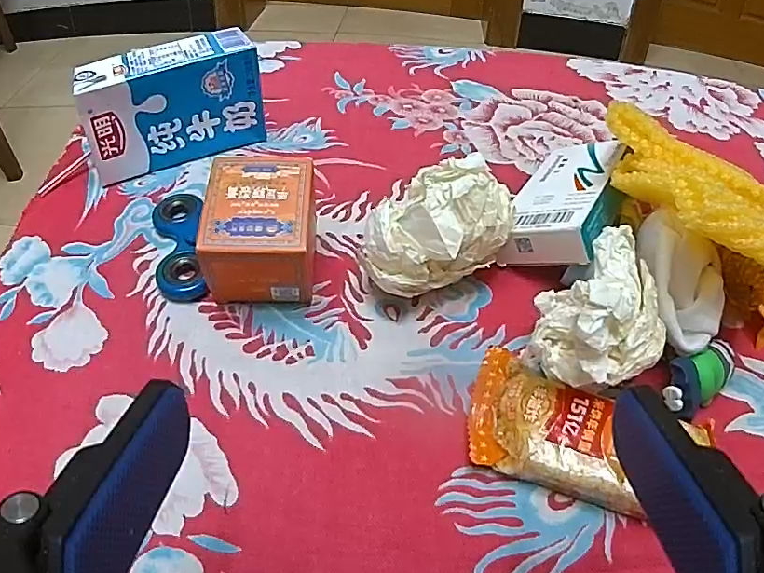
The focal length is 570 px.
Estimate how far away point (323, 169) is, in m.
0.325
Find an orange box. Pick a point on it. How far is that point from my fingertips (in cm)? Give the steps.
Where the fingertips would meet: at (403, 379), depth: about 13.1 cm
Orange box: at (256, 227), depth: about 21.9 cm
Ahead = object depth - fingertip depth = 21.9 - 13.1 = 8.8 cm
Right of the fingertips: about -5.7 cm
Down from the fingertips: about -3.6 cm
Total distance = sqrt(ahead^2 + right^2 + down^2) = sqrt(8.8^2 + (-5.7)^2 + (-3.6)^2) = 11.1 cm
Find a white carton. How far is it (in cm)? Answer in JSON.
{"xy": [559, 205], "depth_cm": 25.9}
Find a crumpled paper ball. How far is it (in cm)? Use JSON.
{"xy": [597, 320], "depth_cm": 17.4}
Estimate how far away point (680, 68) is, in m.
1.768
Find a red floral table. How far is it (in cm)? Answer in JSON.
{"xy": [317, 545], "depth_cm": 17.3}
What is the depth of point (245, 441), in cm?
20.1
